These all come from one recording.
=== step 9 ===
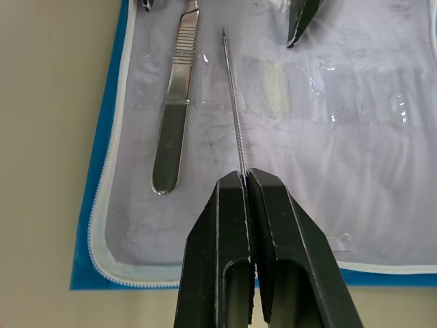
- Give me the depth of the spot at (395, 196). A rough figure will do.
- The distance between the camera and the spot at (395, 196) comes out to 127 mm.
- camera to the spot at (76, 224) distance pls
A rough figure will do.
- The spot at (76, 224) has a depth from the camera of 110 mm.
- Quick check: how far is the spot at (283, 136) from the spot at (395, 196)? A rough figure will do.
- From the spot at (283, 136) to the spot at (395, 196) it is 61 mm.
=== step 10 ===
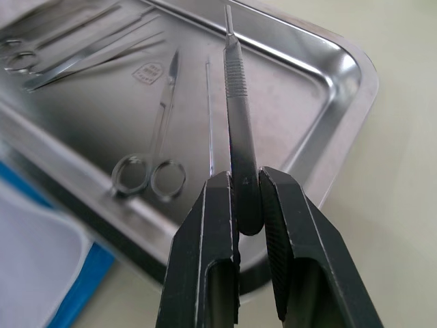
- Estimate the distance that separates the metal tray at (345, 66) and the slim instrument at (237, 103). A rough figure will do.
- distance from the metal tray at (345, 66) to the slim instrument at (237, 103) is roughly 134 mm
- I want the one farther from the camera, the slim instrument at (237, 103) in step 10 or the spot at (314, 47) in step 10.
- Of the slim instrument at (237, 103) in step 10 and the spot at (314, 47) in step 10, the camera is farther from the spot at (314, 47) in step 10.
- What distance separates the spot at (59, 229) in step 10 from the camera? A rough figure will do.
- From where the picture was taken, the spot at (59, 229) in step 10 is about 143 mm away.
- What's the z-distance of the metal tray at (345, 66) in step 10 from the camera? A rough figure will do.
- The picture puts the metal tray at (345, 66) in step 10 at a depth of 205 mm.
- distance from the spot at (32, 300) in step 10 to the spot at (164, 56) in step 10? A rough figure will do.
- The Euclidean distance from the spot at (32, 300) in step 10 to the spot at (164, 56) in step 10 measures 194 mm.
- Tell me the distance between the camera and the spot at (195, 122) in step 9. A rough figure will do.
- Along the camera's viewing axis, the spot at (195, 122) in step 9 is 122 mm out.
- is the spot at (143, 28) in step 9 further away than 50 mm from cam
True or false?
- true
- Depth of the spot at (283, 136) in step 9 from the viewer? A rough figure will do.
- From where the picture was taken, the spot at (283, 136) in step 9 is about 126 mm away.
